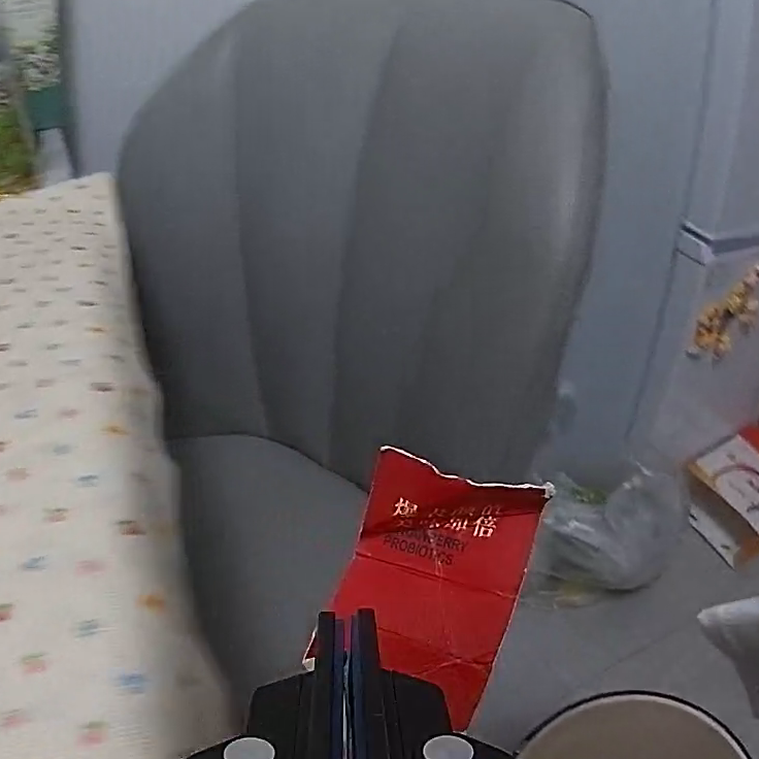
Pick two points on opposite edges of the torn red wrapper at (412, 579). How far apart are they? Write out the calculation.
True size ≈ 4.6 cm
Endpoints: (351, 559), (512, 612)
Apparent size = √((512 - 351)² + (612 - 559)²) = 169 px
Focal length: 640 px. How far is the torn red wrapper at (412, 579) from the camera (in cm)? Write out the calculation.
Distance from the camera = focal length · true size / apparent size = 640 · 4.6 / 169 = 17.4 cm
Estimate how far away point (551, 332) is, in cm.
35.3
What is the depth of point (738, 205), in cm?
70.6
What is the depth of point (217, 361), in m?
0.650
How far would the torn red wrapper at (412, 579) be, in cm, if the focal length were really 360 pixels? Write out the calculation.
Distance from the camera = focal length · true size / apparent size = 360 · 4.6 / 169 = 9.8 cm
